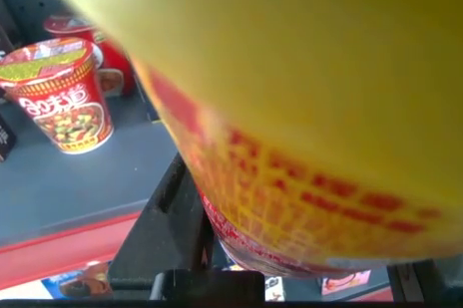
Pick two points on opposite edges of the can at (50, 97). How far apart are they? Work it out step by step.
Physical size ≈ 12.1 cm
Endpoints: (37, 43), (65, 153)
Apparent size = √((65 − 37)² + (153 − 43)²) = 114 px
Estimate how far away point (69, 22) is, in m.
0.394
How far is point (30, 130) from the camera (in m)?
0.399
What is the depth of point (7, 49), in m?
0.405
